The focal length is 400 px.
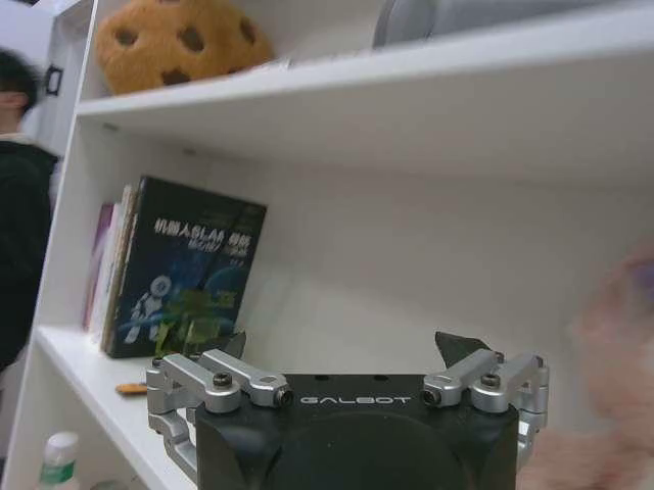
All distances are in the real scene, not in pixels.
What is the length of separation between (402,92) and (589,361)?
0.221 meters

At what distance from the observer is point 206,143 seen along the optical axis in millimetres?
589

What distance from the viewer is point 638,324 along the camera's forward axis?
0.839ft

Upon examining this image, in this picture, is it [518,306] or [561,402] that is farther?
[518,306]

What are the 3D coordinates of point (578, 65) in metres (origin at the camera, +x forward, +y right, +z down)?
(0.172, 0.111, -0.079)

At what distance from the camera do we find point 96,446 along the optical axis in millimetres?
721

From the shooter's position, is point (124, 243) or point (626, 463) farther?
point (124, 243)

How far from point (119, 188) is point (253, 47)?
32.0 centimetres

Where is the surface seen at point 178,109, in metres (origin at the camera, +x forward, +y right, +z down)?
(0.418, -0.151, -0.146)

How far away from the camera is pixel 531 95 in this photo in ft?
0.678

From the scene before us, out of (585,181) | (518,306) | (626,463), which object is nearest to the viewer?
(626,463)

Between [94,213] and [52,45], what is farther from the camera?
[52,45]

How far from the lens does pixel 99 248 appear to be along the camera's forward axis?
25.20 inches

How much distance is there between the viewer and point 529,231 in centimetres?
38.6

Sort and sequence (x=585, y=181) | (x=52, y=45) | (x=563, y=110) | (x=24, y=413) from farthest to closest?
(x=52, y=45), (x=24, y=413), (x=585, y=181), (x=563, y=110)

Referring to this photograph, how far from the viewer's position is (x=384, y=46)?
270 millimetres

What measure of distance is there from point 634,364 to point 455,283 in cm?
19.5

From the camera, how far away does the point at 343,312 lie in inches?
20.73

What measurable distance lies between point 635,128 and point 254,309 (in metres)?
0.539

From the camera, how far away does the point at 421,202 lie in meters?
0.467

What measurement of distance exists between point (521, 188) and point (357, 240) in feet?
0.675

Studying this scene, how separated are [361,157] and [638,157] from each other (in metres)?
0.249

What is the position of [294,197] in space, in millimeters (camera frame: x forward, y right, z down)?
(613, -41, -78)
